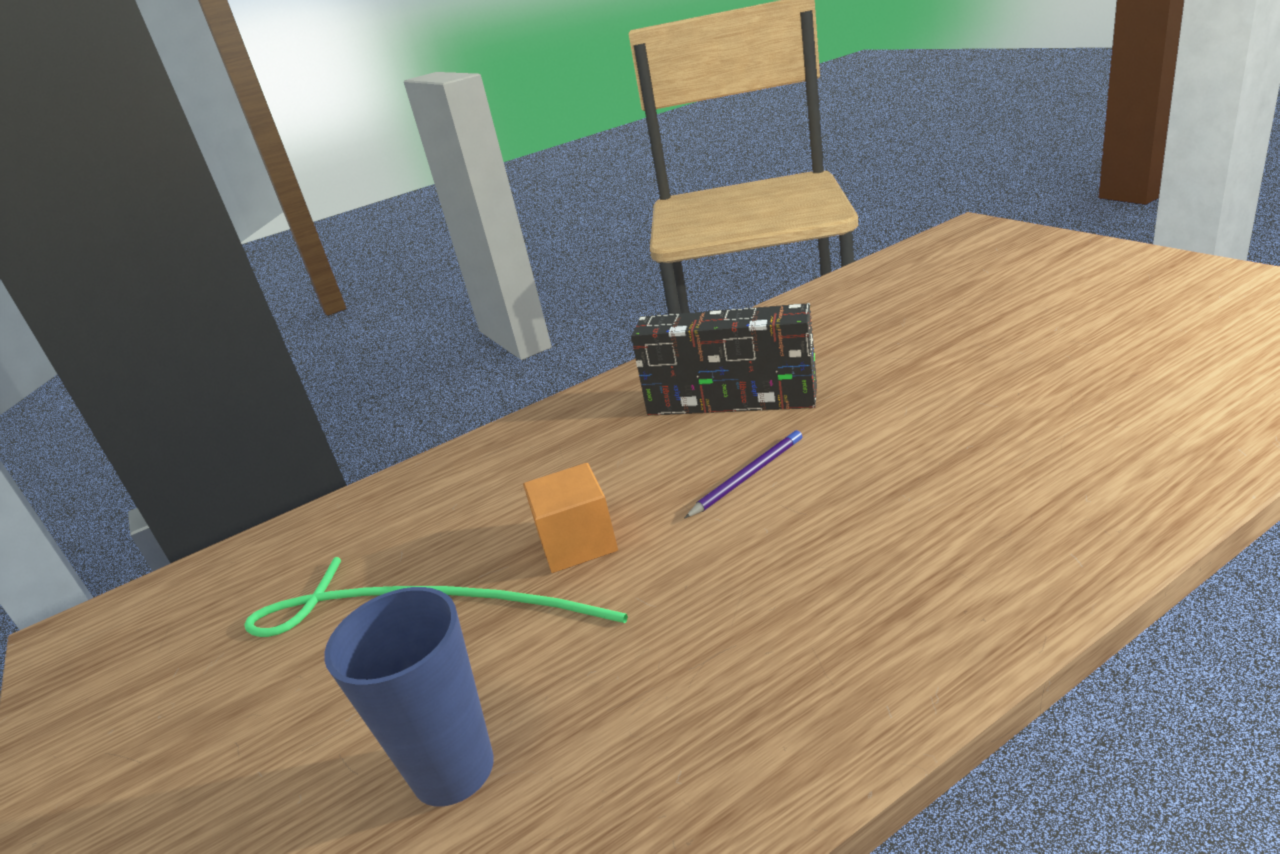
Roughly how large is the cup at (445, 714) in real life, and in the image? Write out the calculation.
Physical size ~ 12.2 cm
Edges: (367, 602), (488, 776)
Apparent size = sqrt((488 - 367)**2 + (776 - 602)**2) = 212 px
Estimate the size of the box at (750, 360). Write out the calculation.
Physical size ~ 16.2 cm
Edges: (638, 369), (814, 355)
Apparent size = sqrt((814 - 638)**2 + (369 - 355)**2) = 177 px
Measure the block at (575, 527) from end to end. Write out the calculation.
Physical size ~ 7.2 cm
Edges: (557, 472), (586, 561)
Apparent size = sqrt((586 - 557)**2 + (561 - 472)**2) = 94 px
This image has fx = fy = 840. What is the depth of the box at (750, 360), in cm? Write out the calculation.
Depth = focal length * physical size / apparent size = 840 * 16.2 / 177 = 76.9 cm
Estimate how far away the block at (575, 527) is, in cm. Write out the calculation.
Depth = focal length * physical size / apparent size = 840 * 7.2 / 94 = 64.3 cm
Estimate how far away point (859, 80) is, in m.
5.331
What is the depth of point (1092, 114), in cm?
370.1
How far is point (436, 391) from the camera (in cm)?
246.8
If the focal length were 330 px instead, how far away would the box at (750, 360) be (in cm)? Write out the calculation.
Depth = focal length * physical size / apparent size = 330 * 16.2 / 177 = 30.2 cm
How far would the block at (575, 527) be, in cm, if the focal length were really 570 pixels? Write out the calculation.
Depth = focal length * physical size / apparent size = 570 * 7.2 / 94 = 43.7 cm
